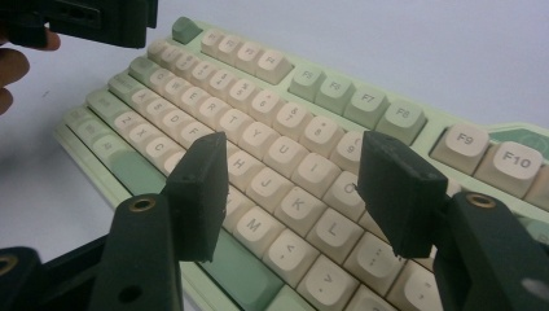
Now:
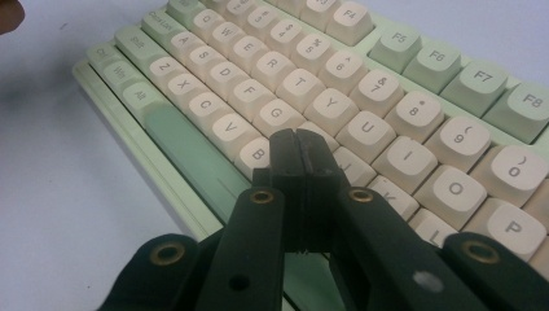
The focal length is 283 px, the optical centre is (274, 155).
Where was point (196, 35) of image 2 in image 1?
[153, 91]
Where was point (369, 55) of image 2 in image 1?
[289, 90]
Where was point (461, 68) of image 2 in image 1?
[353, 93]
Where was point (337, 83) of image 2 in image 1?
[262, 117]
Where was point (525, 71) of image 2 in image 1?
[426, 85]
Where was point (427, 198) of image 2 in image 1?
[331, 199]
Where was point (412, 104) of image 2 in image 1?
[316, 126]
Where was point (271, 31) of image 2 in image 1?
[210, 81]
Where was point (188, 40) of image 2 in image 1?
[145, 96]
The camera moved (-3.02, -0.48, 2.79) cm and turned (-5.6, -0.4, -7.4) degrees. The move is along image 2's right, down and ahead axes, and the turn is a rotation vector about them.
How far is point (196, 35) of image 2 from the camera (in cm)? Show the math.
Match in image 1: (153, 91)
Lens distortion: small
Without the rotation = (153, 91) rotated by (5.6, 0.4, 7.4) degrees = (163, 46)
Disparity in x = 163 - 196 = -33 px
Pixels from centre = 163 - 274 = -111 px
Depth = (focal length * move right - pixels from centre * move ahead) / disparity = (283 * (-3.02) - (-111) * 2.79) / (-33) = (-854.66 - (-309.69)) / (-33) = -544.97 / (-33) = 16.5 cm
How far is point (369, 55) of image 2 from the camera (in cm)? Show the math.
Match in image 1: (289, 90)
Lens distortion: small
Without the rotation = (289, 90) rotated by (5.6, 0.4, 7.4) degrees = (302, 63)
Disparity in x = 302 - 369 = -67 px
Pixels from centre = 302 - 274 = 28 px
Depth = (focal length * move right - pixels from centre * move ahead) / disparity = (283 * (-3.02) - 28 * 2.79) / (-67) = (-854.66 - 78.12) / (-67) = -932.78 / (-67) = 13.9 cm
